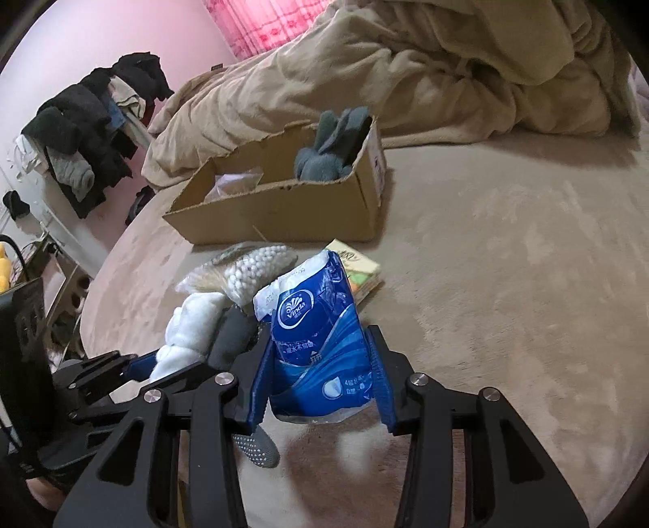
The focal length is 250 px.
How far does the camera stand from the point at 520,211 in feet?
0.549

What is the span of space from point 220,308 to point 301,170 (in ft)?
0.530

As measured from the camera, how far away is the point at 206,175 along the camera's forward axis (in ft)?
1.065

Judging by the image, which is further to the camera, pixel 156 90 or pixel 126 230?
pixel 156 90

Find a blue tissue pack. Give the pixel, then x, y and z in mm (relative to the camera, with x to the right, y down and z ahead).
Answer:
(321,337), at (0, 30, 101)

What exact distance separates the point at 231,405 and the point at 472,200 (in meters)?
0.238

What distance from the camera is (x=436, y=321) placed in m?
0.147

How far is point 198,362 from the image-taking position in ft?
0.481

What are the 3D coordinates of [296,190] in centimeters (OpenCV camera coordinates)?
(-1.8, -5.6, 17.7)

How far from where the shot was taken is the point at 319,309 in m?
0.103

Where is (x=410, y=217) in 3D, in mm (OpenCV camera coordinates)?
(80, -44, 211)

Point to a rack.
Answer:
(89, 138)

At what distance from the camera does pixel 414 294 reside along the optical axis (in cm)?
16.5

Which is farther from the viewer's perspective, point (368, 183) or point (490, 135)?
point (490, 135)

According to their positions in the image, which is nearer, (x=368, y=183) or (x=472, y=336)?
(x=472, y=336)

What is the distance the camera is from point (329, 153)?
223 mm

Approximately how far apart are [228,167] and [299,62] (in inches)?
7.42

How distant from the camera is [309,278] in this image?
109mm

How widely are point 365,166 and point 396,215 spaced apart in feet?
0.203
